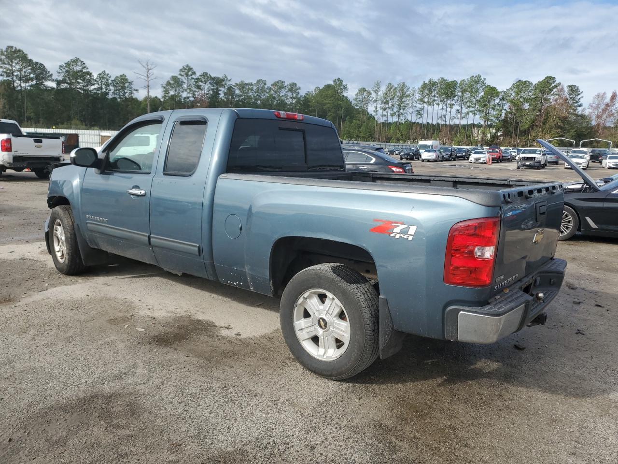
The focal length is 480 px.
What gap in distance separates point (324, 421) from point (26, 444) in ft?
5.39

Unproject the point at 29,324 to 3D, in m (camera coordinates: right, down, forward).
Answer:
(-2.47, 0.82, 4.23)

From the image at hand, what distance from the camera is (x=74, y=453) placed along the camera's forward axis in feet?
8.27

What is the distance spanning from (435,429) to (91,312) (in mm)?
3332

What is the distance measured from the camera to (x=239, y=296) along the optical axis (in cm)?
512

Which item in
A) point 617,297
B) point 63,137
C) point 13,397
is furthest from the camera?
point 63,137

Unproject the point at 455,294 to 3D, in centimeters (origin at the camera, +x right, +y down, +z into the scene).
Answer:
(86, 36, 280)

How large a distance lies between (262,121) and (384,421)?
2.74 m

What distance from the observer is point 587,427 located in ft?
9.54

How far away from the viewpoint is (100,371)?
340 centimetres

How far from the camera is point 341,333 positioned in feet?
10.7

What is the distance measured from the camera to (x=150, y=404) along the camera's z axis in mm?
3010

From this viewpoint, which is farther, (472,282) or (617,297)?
(617,297)

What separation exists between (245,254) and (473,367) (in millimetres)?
1968

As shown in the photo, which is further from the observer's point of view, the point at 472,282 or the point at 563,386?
the point at 563,386

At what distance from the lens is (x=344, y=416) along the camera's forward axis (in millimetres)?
2941

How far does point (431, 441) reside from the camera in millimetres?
2721

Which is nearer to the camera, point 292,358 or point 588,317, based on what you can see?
point 292,358

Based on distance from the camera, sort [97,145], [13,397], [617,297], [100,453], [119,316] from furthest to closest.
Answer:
1. [97,145]
2. [617,297]
3. [119,316]
4. [13,397]
5. [100,453]

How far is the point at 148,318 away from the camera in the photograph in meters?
4.46

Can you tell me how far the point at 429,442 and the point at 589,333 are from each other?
2.60m

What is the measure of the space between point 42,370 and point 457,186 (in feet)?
12.9

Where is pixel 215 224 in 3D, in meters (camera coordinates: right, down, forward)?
(-0.77, -0.07, 3.93)
